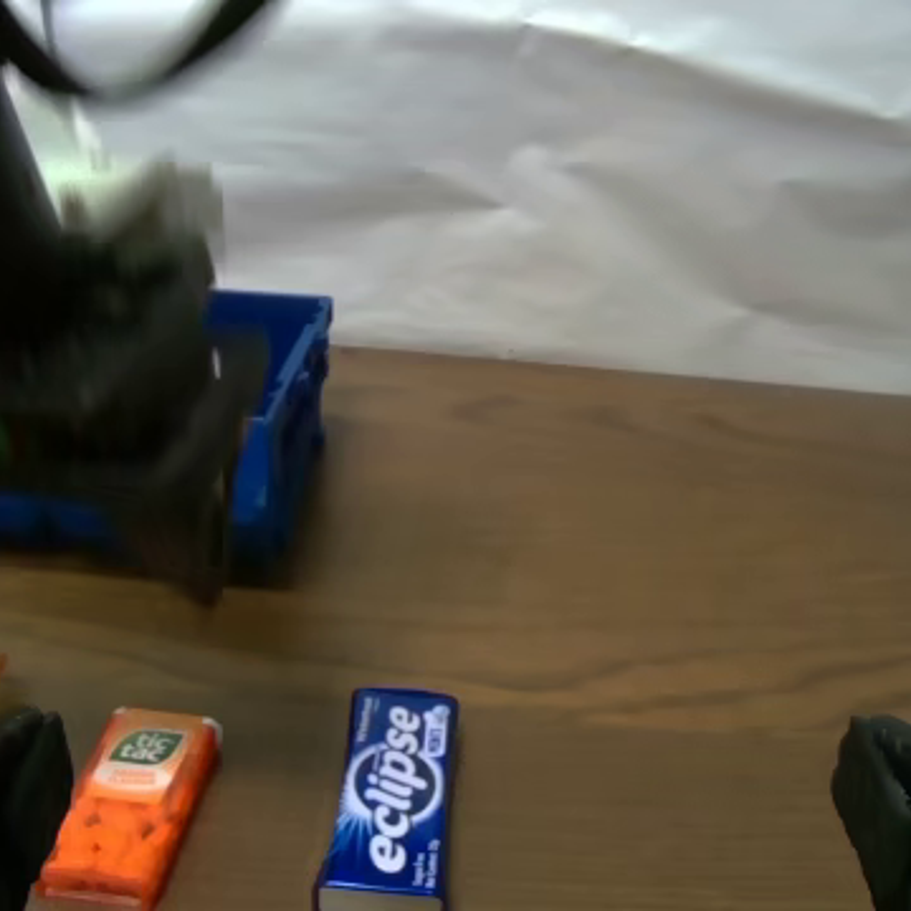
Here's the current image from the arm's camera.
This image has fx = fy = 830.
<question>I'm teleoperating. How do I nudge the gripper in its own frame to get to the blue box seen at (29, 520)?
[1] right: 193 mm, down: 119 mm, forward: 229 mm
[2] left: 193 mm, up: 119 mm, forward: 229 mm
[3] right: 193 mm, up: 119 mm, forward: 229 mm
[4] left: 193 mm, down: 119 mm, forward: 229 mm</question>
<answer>[4] left: 193 mm, down: 119 mm, forward: 229 mm</answer>
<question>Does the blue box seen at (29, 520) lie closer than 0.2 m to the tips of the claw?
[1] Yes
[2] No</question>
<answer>[2] No</answer>
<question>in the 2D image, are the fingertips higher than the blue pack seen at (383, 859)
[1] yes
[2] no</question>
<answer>[1] yes</answer>
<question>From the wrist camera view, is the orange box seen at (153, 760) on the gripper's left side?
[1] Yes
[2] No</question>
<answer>[1] Yes</answer>
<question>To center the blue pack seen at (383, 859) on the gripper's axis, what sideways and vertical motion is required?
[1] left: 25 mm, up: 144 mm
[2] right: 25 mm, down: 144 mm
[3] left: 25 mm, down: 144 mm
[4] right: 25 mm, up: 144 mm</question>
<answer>[3] left: 25 mm, down: 144 mm</answer>
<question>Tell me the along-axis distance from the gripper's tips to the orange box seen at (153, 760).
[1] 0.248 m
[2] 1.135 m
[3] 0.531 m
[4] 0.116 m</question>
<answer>[4] 0.116 m</answer>
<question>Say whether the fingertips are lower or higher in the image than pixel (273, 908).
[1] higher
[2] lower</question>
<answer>[1] higher</answer>
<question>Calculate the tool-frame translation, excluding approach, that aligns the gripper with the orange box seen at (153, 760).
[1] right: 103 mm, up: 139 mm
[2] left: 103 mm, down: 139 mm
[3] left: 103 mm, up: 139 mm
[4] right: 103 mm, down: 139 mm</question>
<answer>[2] left: 103 mm, down: 139 mm</answer>
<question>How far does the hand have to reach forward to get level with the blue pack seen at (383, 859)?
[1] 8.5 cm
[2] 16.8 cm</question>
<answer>[1] 8.5 cm</answer>
